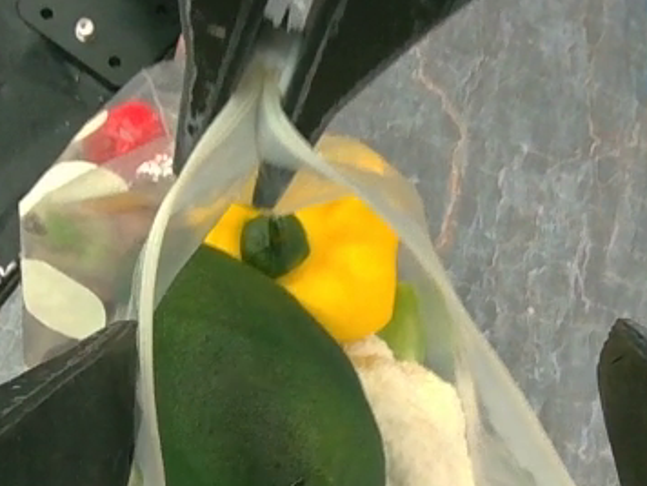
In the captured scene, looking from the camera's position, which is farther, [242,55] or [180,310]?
[180,310]

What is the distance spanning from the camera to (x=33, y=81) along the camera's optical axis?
0.395 m

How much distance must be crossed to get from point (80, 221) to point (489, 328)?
11.18 inches

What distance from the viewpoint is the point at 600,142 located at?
48.5 cm

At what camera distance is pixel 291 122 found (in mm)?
135

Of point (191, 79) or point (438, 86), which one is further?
point (438, 86)

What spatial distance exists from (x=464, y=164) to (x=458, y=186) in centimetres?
1.4

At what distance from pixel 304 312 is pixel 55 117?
0.245 metres

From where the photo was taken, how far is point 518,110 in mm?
474

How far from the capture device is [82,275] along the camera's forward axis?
0.203 meters

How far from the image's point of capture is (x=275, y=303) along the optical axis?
0.192 m

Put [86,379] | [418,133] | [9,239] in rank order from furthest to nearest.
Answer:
1. [418,133]
2. [9,239]
3. [86,379]

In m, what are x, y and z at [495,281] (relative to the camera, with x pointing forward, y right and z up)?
(0.441, 0.098, -0.022)

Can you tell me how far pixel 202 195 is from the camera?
0.149m

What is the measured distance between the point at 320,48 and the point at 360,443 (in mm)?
100

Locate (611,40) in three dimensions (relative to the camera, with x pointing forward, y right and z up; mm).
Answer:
(507, 191, 134)

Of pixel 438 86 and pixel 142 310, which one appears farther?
pixel 438 86

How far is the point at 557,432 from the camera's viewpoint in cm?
42.9

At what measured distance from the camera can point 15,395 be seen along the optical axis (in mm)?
107

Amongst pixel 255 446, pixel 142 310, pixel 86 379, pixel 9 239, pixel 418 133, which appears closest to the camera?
pixel 86 379

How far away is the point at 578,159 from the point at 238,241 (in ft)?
1.076

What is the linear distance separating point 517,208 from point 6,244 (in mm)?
274

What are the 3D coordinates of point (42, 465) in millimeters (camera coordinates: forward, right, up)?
(106, -37, -29)
